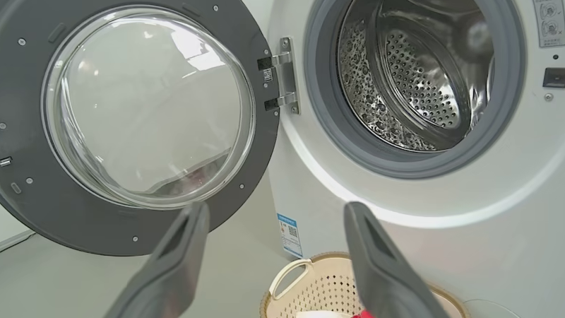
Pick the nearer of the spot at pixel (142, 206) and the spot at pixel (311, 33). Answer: the spot at pixel (142, 206)
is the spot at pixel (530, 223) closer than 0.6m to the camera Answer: yes
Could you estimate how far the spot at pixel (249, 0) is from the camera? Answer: 0.656m
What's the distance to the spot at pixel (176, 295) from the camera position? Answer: 0.079m
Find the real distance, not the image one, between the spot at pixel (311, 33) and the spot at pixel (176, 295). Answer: 0.588m
